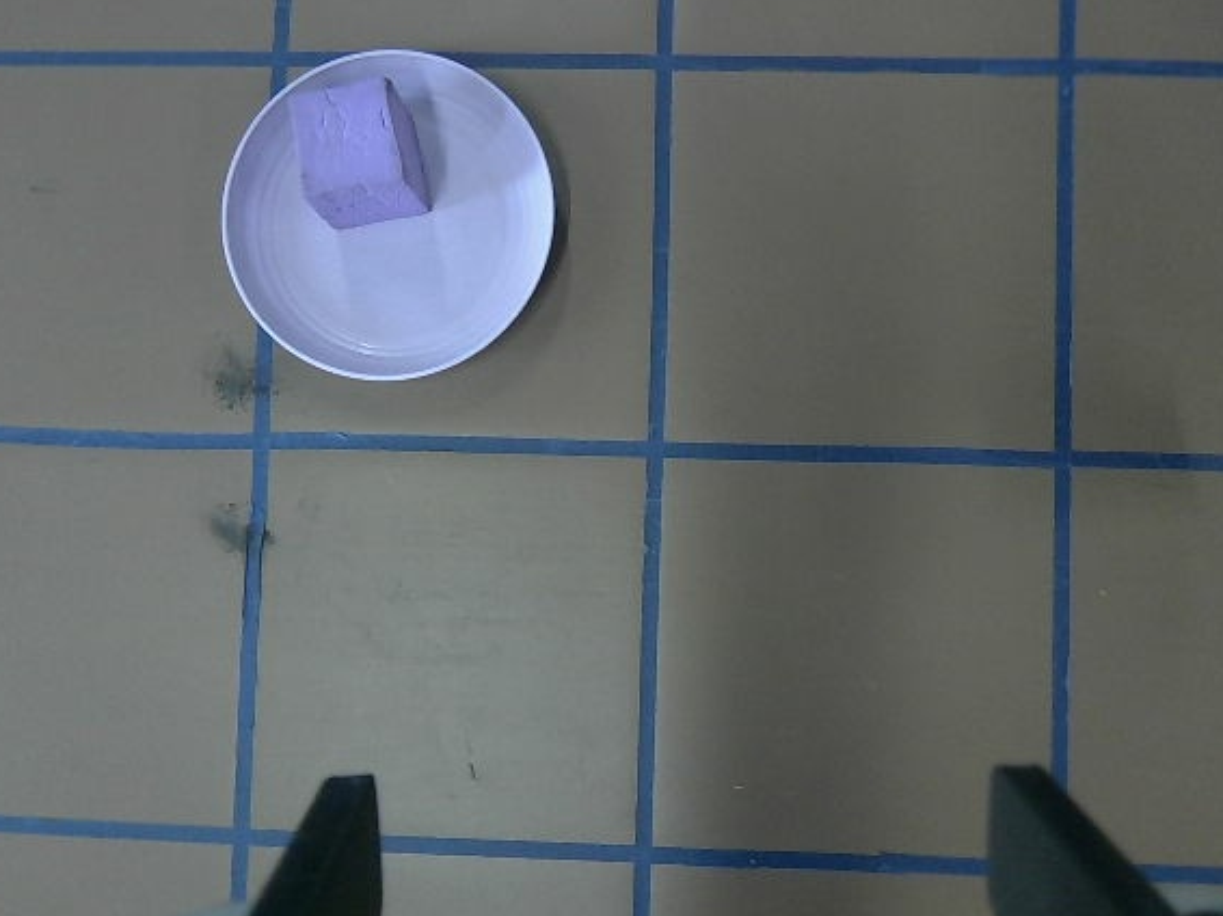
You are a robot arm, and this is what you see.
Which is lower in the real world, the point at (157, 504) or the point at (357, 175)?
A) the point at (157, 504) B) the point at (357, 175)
A

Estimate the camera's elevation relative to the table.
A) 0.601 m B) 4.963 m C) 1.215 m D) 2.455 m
A

